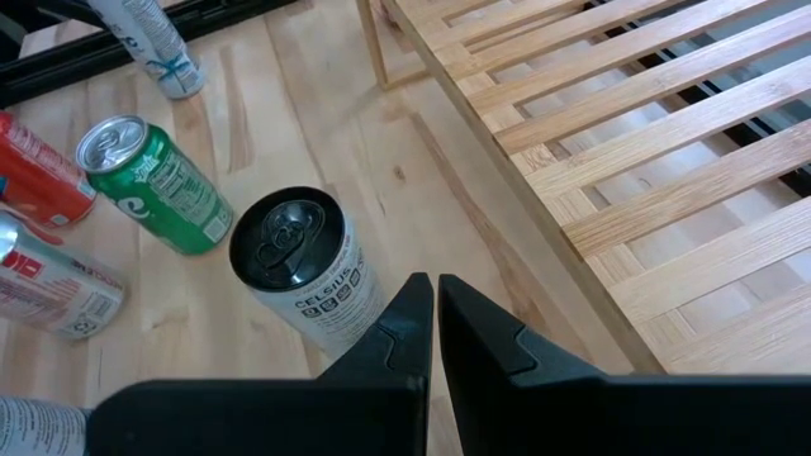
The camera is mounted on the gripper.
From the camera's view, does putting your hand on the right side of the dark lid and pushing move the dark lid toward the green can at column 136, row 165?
Yes
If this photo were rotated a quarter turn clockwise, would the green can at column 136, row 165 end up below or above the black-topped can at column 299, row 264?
Above
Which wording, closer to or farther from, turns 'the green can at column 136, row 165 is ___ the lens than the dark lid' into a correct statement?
Farther from
